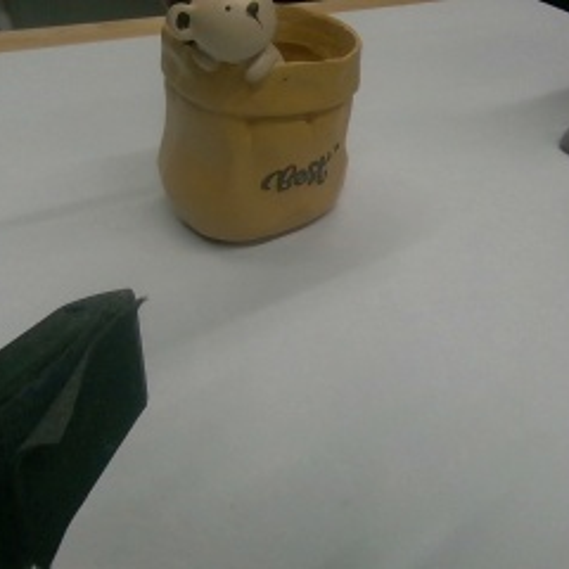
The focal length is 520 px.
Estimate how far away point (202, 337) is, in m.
0.18
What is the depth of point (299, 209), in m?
0.22
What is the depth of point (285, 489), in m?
0.15
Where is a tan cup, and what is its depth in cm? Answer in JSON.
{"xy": [252, 148], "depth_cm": 19.1}
